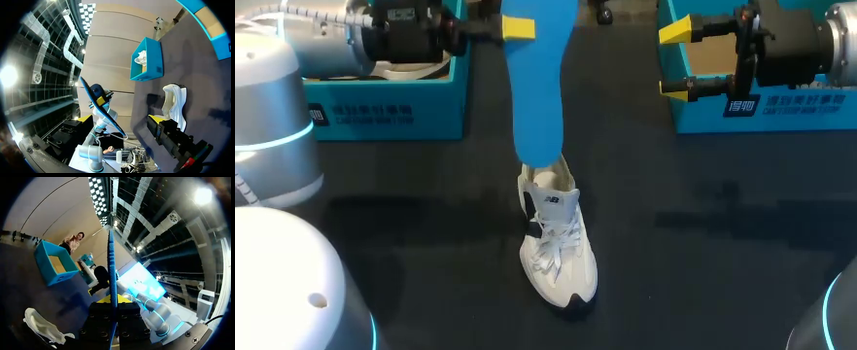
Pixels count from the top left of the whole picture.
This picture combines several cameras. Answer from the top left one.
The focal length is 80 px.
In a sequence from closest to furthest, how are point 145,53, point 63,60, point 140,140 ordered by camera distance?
point 145,53 → point 140,140 → point 63,60

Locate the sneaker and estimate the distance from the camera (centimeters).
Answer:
[175, 104], 24.9 centimeters

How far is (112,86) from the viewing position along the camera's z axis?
5.886 feet

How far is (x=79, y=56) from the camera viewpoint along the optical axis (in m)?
5.644

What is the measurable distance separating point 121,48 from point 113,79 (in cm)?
87.4

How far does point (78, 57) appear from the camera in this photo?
5.643 m

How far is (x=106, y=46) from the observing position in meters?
1.736

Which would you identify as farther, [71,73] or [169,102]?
[71,73]

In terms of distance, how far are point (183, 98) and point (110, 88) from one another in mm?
1601

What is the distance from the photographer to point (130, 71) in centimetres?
80.9

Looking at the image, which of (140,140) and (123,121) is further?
(123,121)

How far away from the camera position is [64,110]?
16.489 feet

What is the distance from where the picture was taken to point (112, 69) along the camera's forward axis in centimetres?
191.9

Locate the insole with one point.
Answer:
(98,107)

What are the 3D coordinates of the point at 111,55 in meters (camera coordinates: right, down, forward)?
(-0.242, -0.866, 1.832)

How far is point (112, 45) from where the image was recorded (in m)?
1.751

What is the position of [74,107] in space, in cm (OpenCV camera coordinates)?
(-432.4, 171.1, 604.3)

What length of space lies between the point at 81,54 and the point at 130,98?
618.5 cm

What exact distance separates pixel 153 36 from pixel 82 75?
226.1cm
